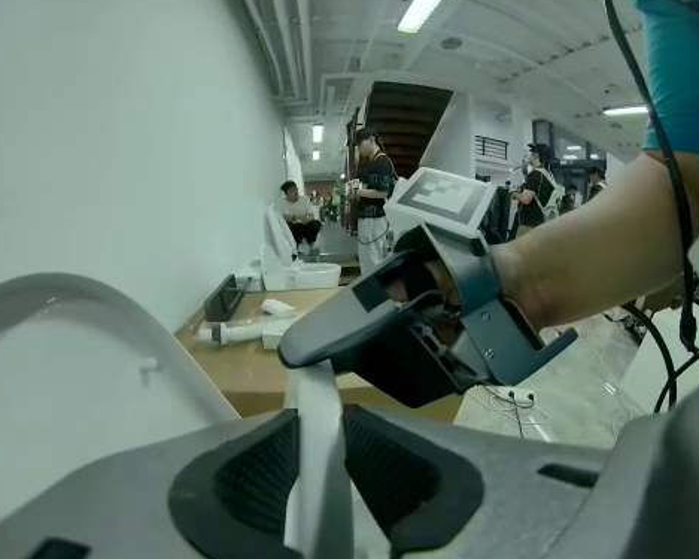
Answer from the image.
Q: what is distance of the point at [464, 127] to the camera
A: 121.0 inches
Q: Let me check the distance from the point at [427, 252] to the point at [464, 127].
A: 163.9 inches
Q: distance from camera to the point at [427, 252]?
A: 5.2 inches
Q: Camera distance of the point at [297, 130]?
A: 158.5 inches
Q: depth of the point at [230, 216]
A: 45.2 inches
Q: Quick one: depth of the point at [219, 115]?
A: 38.3 inches
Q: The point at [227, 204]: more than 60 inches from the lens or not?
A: No
